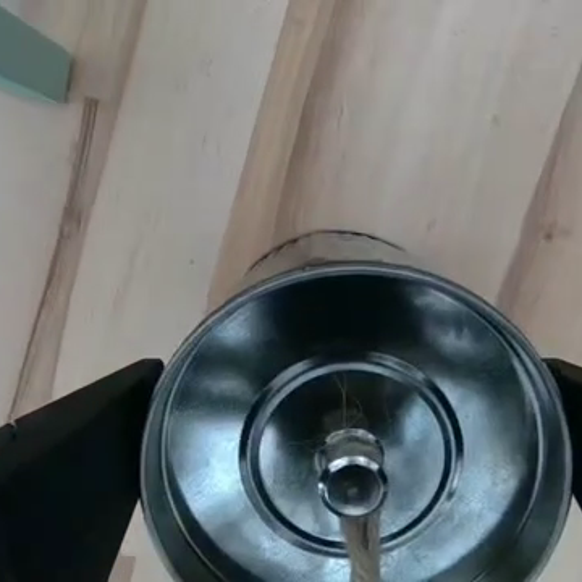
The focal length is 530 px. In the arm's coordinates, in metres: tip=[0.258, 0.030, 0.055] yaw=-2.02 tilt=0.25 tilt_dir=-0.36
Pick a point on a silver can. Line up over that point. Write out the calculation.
Silver can: pixel (351, 345)
Going straight down, the gripper lands at: (354, 387)
Gap right in the image ≈ -0.002 m
Gap up in the image ≈ 0.013 m
Image right, in the arm's axes = (cos(yaw), sin(yaw)) = (cos(-2.02), sin(-2.02)) = (-0.434, -0.901)
Image up, in the arm's axes = (-sin(yaw), cos(yaw)) = (0.901, -0.434)
Move = gap right * image right + gap up * image up = -0.002 * (-0.434, -0.901) + 0.013 * (0.901, -0.434) = (0.013, -0.004) m
New position = tip + move = (0.258, 0.030) + (0.013, -0.004) = (0.271, 0.026) m
Distance to move = sqrt(0.013^2 + (-0.004)^2) = 0.014 m
Lined up already (within 0.02 m)? 0.014 < 0.02, so yes
